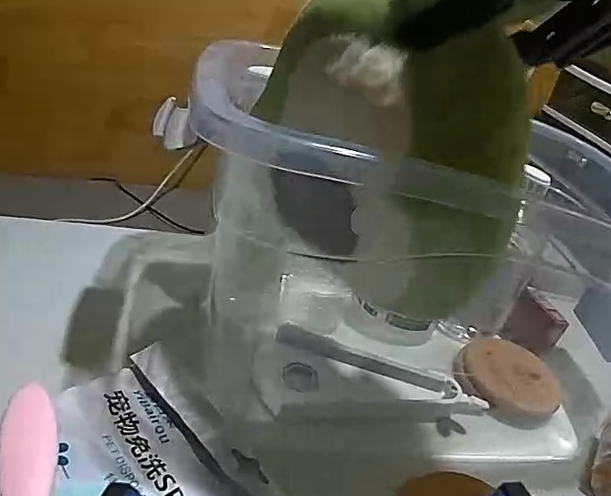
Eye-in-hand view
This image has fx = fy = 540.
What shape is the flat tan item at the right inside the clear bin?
Round, like a disc
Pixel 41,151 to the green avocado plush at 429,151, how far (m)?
1.020 meters
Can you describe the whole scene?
A clear plastic bin with a thick rim sits on a white surface, holding a white box, a round tan item and some containers, while a soft green toy hangs at its opening. A white package with Chinese writing lies in front of the bin, near a pink object at the left edge. Behind the table are an orange-brown wooden surface and some loose cables.
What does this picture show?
A green plush toy is held by a dark gripper over a clear plastic bin on a white table, with various small items in the bin and a package beside it.
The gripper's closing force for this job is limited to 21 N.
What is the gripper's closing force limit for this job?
21 N
